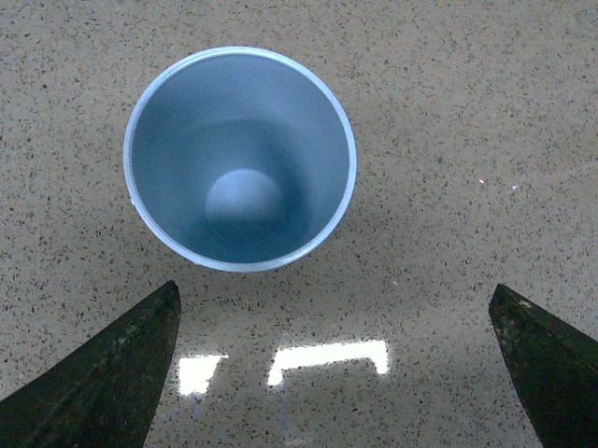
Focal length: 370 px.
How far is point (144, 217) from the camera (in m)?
0.115
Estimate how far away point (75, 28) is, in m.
0.228
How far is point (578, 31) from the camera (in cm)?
28.2
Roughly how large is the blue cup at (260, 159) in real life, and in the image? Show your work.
Real size ~ 7.5 cm
Edge pixels: (124, 159), (356, 159)
Size in pixels = 356 - 124 = 232 px
